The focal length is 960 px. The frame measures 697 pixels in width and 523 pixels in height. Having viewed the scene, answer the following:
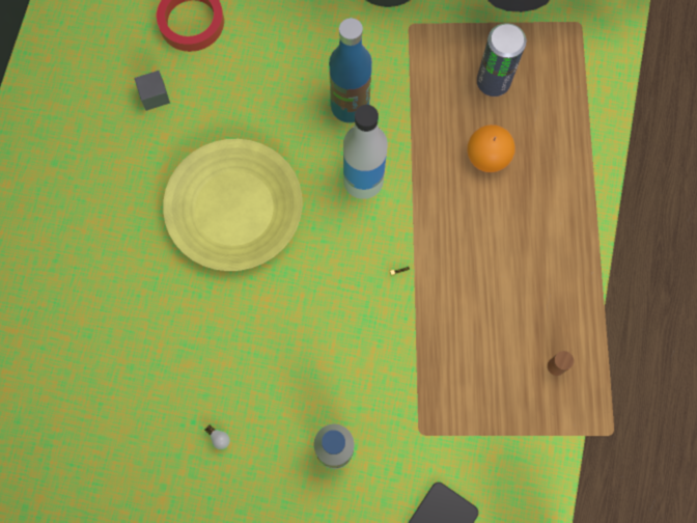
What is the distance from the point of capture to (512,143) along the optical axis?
139.1 centimetres

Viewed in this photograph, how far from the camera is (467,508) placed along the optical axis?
50.94 inches

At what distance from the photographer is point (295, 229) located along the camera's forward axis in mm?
1383

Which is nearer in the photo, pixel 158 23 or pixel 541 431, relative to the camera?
pixel 541 431

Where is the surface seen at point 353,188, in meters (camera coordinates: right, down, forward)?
(0.007, -0.106, 1.390)

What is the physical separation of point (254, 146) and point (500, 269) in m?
0.404

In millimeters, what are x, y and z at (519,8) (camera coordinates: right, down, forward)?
(242, -359, 1366)

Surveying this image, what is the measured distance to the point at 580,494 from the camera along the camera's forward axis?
6.964ft

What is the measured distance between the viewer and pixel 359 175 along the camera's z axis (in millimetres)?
1332

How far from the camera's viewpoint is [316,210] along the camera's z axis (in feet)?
4.648

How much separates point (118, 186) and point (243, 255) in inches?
8.78

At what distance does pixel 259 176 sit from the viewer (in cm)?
142.5

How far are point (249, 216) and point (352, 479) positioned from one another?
1.338 ft

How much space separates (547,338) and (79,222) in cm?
70.3

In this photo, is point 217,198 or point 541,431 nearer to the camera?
point 541,431

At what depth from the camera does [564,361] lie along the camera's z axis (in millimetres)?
1305

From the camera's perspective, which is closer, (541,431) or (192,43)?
(541,431)
